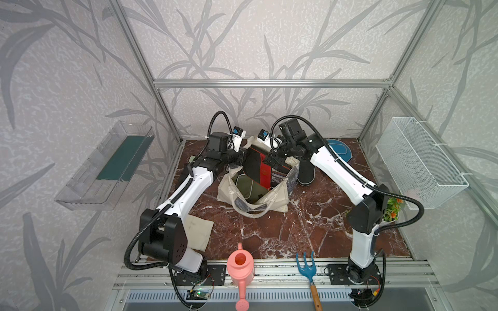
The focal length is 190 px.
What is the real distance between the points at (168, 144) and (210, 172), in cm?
73.4
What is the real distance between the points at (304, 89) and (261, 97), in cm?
23.1
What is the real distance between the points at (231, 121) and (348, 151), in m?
0.72
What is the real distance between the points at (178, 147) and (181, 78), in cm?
47.4
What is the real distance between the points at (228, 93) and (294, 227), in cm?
75.9
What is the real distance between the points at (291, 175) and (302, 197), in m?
0.28
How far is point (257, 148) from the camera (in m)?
0.88
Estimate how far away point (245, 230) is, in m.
0.87
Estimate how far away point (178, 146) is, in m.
1.26
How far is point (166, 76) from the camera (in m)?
0.95
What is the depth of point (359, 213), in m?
0.49
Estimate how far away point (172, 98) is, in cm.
104.1
